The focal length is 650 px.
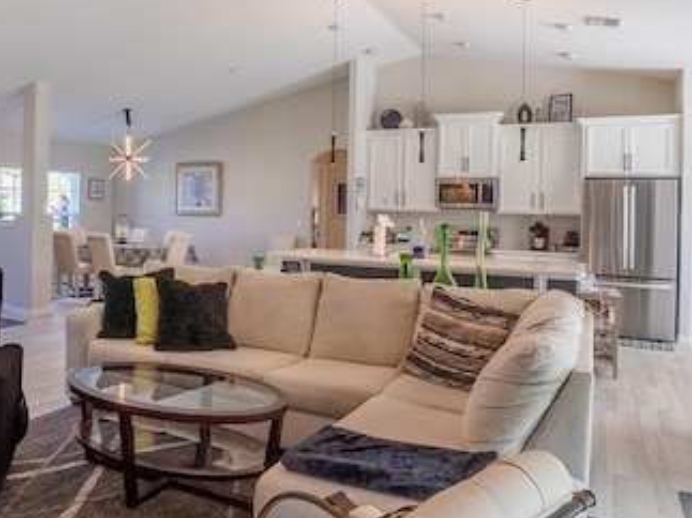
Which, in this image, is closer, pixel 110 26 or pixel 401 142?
pixel 110 26

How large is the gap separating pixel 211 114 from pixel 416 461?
8700 millimetres

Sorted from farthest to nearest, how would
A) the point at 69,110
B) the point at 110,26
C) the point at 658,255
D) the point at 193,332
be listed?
the point at 69,110 → the point at 658,255 → the point at 110,26 → the point at 193,332

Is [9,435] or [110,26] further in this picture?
[110,26]

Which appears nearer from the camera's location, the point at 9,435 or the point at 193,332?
the point at 9,435

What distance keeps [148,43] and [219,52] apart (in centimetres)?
94

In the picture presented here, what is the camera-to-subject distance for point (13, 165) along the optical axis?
30.9ft

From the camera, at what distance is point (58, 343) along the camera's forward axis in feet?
19.1

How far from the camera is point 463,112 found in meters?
8.20

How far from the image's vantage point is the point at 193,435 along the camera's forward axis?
3.45 m

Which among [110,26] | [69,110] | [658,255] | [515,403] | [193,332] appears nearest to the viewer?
[515,403]

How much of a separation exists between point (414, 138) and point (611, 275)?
8.84 ft

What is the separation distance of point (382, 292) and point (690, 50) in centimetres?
426

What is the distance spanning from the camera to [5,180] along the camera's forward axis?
935cm

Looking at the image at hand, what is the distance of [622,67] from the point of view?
7.26 m

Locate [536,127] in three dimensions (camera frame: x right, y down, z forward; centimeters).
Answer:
(212, -152, 762)

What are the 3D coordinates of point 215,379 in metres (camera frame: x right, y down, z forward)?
(-0.66, 0.59, 3.20)

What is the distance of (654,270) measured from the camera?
7.03 m

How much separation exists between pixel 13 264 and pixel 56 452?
4804mm

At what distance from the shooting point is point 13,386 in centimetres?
276

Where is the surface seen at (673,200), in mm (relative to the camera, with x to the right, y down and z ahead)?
(3225, -622, 6959)

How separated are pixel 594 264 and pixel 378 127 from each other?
3.10m

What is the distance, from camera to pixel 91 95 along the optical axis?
788cm
